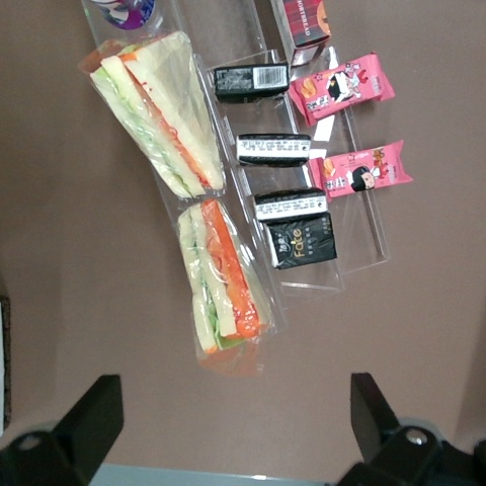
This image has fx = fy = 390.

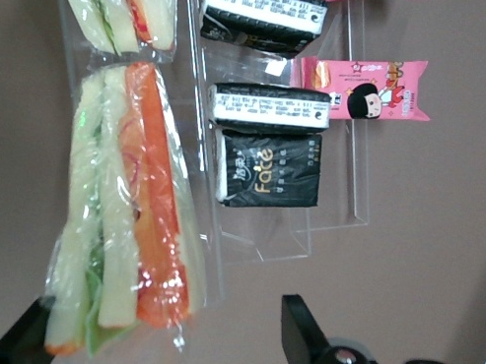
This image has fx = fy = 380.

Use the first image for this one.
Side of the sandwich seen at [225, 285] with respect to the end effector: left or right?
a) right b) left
b
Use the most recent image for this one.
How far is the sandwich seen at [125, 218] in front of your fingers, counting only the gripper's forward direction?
0.5 centimetres
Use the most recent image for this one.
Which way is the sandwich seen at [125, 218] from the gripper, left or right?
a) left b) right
a
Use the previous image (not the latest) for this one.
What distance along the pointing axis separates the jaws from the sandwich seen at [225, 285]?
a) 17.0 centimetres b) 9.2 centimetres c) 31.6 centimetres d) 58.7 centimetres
a
